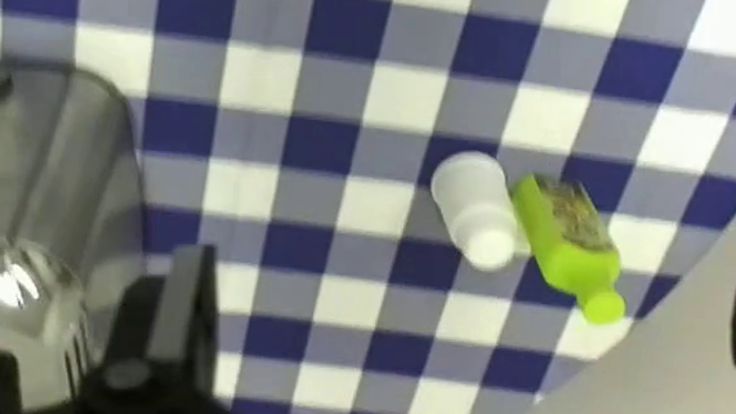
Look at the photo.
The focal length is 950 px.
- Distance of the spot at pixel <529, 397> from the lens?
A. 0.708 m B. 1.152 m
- A. 0.708 m
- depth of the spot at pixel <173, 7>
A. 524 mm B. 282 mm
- A. 524 mm
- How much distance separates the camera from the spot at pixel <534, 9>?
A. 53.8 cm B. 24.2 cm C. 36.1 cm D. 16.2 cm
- A. 53.8 cm
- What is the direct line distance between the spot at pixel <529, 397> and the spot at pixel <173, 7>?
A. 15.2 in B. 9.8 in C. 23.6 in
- A. 15.2 in
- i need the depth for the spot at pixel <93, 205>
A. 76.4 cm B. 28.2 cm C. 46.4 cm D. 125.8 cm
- C. 46.4 cm
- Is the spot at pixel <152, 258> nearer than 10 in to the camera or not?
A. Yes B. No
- B. No
